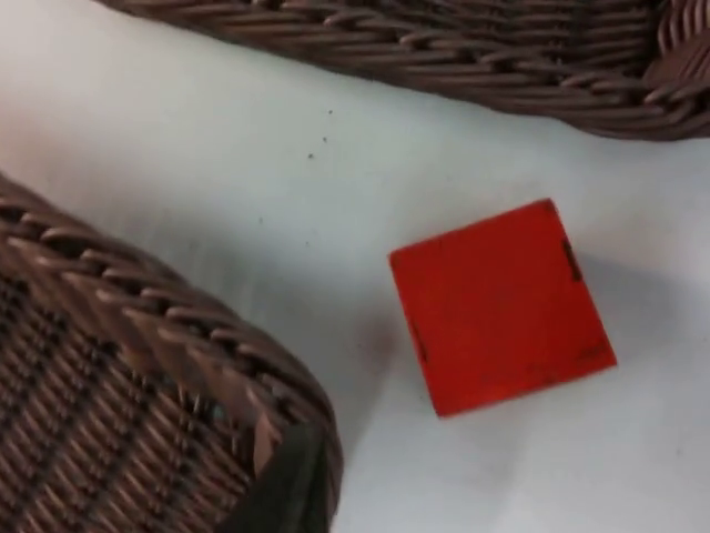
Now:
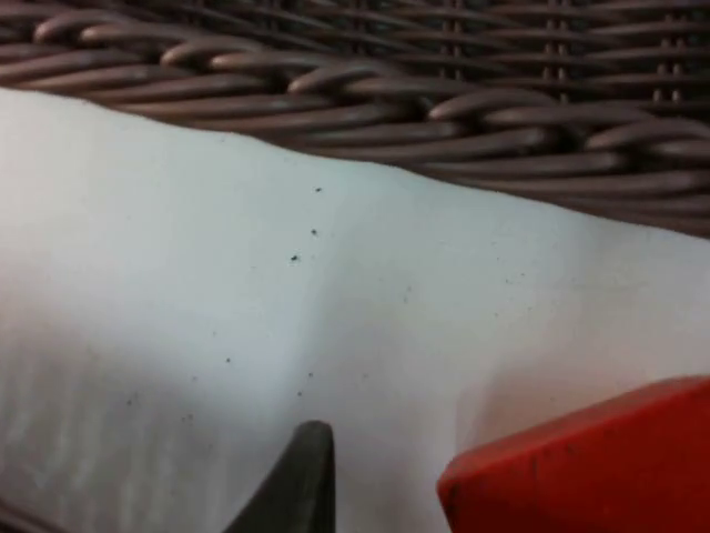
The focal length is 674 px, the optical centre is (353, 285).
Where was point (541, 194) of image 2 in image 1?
[458, 76]
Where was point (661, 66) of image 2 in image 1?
[556, 25]
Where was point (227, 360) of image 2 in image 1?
[260, 221]
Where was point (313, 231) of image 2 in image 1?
[324, 139]
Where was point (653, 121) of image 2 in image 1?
[519, 35]
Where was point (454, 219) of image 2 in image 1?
[421, 128]
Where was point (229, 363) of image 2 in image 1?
[261, 221]
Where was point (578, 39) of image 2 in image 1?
[506, 8]
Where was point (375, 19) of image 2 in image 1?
out of view
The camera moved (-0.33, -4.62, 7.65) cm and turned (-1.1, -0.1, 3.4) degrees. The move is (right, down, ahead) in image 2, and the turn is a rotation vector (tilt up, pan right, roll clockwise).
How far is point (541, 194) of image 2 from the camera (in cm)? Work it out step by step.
Same point in image 1: (458, 76)
Lens distortion: small
Corrected for the turn = (458, 76) rotated by (1.1, 0.1, -3.4) degrees = (447, 56)
Shift in y = 56 - 194 = -138 px
Pixels from centre = 56 - 285 = -229 px
Depth = (focal length * move down - pixels from centre * move ahead) / shift = (674 * (-4.62) - (-229) * 7.65) / (-138) = (-3113.88 - (-1751.85)) / (-138) = -1362.03 / (-138) = 9.9 cm
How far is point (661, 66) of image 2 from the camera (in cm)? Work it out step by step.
Same point in image 1: (556, 25)
Lens distortion: small
Corrected for the turn = (556, 25) rotated by (1.1, 0.1, -3.4) degrees = (543, -2)
Shift in x = 543 - 661 = -118 px
Pixels from centre = 543 - 353 = 190 px
Depth = (focal length * move right - pixels from centre * move ahead) / shift = (674 * (-0.33) - 190 * 7.65) / (-118) = (-222.42 - 1453.5) / (-118) = -1675.92 / (-118) = 14.2 cm
